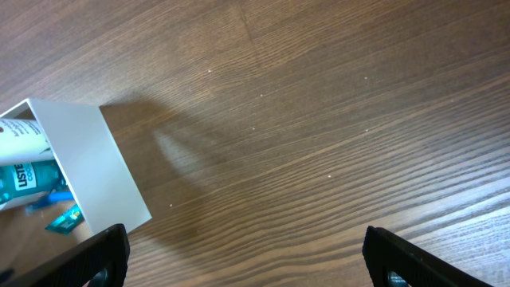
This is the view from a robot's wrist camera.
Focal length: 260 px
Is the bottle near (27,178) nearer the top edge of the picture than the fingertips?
Yes
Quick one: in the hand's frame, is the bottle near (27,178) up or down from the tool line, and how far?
Down 9.6cm
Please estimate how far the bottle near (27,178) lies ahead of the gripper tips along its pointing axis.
Approx. 18.7cm
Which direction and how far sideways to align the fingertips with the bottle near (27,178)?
Left 27.1cm
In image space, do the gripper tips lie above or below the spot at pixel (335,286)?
Above
